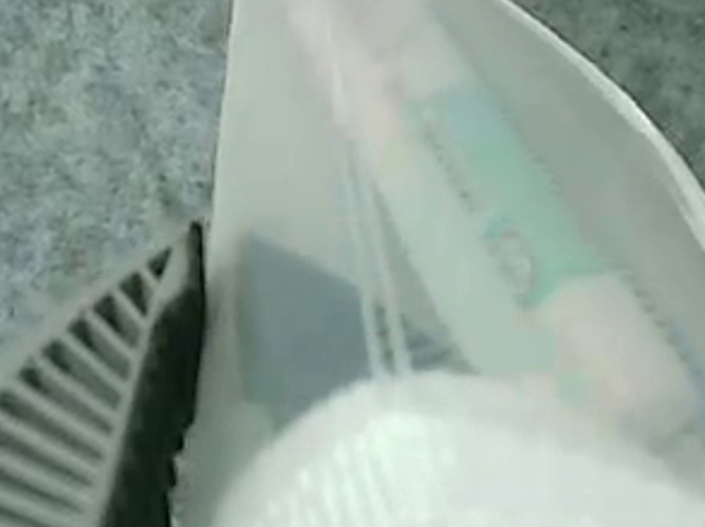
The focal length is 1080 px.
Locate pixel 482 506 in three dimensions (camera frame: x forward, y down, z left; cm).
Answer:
(9.0, 1.9, -1.0)

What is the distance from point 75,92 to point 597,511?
195mm

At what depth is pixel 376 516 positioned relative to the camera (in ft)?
0.298

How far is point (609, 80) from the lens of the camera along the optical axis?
0.910ft

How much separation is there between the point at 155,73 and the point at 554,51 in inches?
3.95

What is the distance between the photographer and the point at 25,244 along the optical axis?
26.1 centimetres

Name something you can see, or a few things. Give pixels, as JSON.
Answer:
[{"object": "stationery", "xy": [508, 227]}]

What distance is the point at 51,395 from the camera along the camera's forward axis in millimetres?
109

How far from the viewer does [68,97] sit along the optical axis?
0.255 m

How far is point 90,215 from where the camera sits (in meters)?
0.262

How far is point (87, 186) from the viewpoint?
0.854ft

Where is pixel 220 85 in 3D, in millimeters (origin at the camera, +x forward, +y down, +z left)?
(261, -43, 32)

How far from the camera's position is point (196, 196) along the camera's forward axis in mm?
266
